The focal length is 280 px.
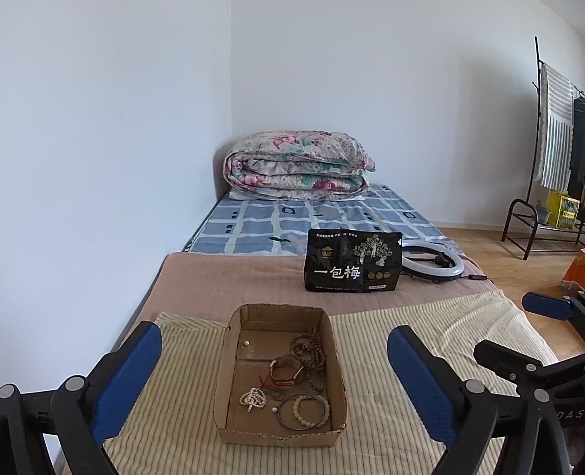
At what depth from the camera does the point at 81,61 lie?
0.294 m

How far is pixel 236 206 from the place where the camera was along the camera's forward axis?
1284 millimetres

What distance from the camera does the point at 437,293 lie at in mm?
659

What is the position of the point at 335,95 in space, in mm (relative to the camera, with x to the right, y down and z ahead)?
(284, -901, 1602)

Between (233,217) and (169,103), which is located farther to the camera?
(233,217)

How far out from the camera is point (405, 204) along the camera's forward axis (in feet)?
4.690

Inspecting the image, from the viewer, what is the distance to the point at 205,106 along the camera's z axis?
3.481 feet

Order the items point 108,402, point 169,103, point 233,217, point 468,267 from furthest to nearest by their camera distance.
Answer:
point 233,217, point 468,267, point 169,103, point 108,402

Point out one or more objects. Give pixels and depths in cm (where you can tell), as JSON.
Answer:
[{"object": "loose pearl", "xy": [246, 343], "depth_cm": 47.8}, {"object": "shallow cardboard box", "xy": [225, 360], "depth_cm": 39.6}, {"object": "ring light", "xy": [431, 262]}, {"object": "red-corded bracelet", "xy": [285, 370]}, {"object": "folded quilt", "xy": [298, 165], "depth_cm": 131.9}, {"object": "long brown bead string", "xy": [311, 353]}]

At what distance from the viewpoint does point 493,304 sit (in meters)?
0.588

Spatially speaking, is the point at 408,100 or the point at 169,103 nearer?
the point at 169,103

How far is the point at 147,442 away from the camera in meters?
0.279

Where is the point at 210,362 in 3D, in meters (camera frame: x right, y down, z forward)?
(-0.141, 0.218, 0.436)

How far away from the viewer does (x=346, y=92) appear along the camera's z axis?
5.236 ft

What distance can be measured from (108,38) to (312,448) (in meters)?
0.779

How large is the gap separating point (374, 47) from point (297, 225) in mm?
1363

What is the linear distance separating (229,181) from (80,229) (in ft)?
3.168

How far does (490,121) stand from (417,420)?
221.1 cm
